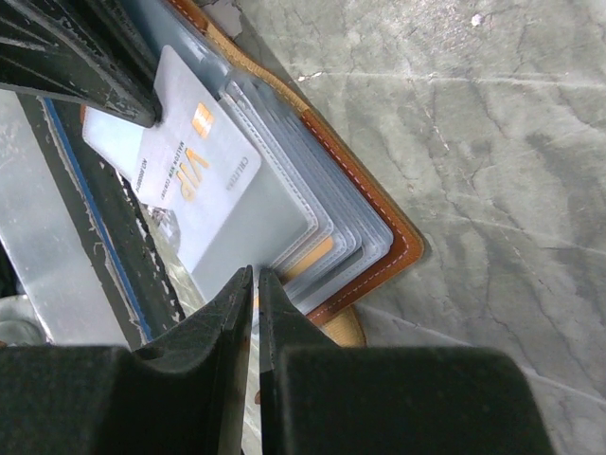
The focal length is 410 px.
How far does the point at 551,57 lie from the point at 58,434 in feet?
0.343

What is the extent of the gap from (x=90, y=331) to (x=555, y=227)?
0.450m

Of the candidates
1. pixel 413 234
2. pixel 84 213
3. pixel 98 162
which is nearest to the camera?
pixel 413 234

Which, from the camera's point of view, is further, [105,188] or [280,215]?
[105,188]

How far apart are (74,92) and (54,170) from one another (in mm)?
203

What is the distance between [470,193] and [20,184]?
1.473 feet

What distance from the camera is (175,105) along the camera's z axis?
0.474 feet

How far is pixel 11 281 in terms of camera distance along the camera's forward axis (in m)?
0.906

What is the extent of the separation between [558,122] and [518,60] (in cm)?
1.6

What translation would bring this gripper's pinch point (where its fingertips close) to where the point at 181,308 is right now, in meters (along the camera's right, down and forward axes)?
(-0.061, 0.034, 0.109)

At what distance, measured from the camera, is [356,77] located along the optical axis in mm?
119

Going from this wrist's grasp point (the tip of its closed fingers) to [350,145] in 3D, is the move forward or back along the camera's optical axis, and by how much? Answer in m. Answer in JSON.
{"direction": "back", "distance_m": 0.020}

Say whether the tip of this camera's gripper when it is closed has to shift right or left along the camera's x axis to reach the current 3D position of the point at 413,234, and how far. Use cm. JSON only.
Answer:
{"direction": "right", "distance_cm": 5.0}

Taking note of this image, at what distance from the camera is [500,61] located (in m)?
0.095

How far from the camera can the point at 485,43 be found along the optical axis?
95 millimetres

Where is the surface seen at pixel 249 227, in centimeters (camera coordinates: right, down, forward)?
(-1.9, 0.0, 14.4)

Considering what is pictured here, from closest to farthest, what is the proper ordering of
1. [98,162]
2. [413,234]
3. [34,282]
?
[413,234]
[98,162]
[34,282]

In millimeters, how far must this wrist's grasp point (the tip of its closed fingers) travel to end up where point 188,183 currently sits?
46

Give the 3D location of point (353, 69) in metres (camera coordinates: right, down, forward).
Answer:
(0.014, -0.045, 0.119)

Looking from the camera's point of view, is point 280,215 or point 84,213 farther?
point 84,213

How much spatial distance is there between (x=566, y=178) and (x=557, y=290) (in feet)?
0.094

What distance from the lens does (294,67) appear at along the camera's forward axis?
13.1 cm

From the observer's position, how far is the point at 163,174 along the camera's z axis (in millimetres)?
168

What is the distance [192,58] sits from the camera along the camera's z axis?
132 millimetres

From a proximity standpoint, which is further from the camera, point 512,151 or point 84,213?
point 84,213

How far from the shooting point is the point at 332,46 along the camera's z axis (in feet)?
0.394

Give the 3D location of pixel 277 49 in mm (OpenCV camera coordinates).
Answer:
(-8, -58, 133)
